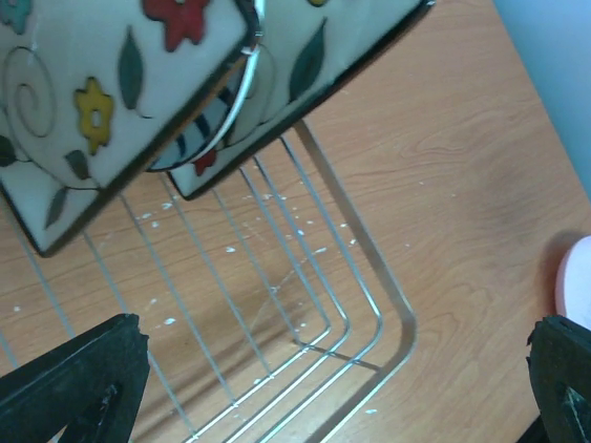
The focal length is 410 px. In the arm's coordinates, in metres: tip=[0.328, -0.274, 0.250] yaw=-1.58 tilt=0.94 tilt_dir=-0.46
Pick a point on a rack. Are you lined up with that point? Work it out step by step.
Rack: at (262, 290)
Spot straight below the gripper: (165, 350)
Gap right in the picture ≈ 0.069 m
Gap up in the picture ≈ 0.047 m
Picture right, in the arm's axes = (cos(yaw), sin(yaw)) = (cos(-1.58), sin(-1.58)) = (-0.009, -1.000)
Picture up, in the arm's axes = (-sin(yaw), cos(yaw)) = (1.000, -0.009)
Move = gap right × picture right + gap up × picture up = 0.069 × (-0.009, -1.000) + 0.047 × (1.000, -0.009) = (0.046, -0.069) m
Target = tip + move = (0.328, -0.274) + (0.046, -0.069) = (0.374, -0.343) m
Length of the move = √(0.046² + (-0.069)²) = 0.083 m
Lined up (within 0.02 m)? 0.083 ≥ 0.02, so no
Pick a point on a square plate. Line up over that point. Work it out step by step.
Square plate: at (148, 12)
Spot straight below the gripper: (165, 350)
Gap right in the picture ≈ -0.053 m
Gap up in the picture ≈ 0.120 m
Picture right, in the arm's axes = (cos(yaw), sin(yaw)) = (cos(-1.58), sin(-1.58)) = (-0.009, -1.000)
Picture up, in the arm's axes = (-sin(yaw), cos(yaw)) = (1.000, -0.009)
Move = gap right × picture right + gap up × picture up = -0.053 × (-0.009, -1.000) + 0.120 × (1.000, -0.009) = (0.120, 0.052) m
Target = tip + move = (0.328, -0.274) + (0.120, 0.052) = (0.448, -0.222) m
Length of the move = √(0.120² + 0.052²) = 0.131 m
Lined up already (within 0.02 m)? 0.131 ≥ 0.02, so no
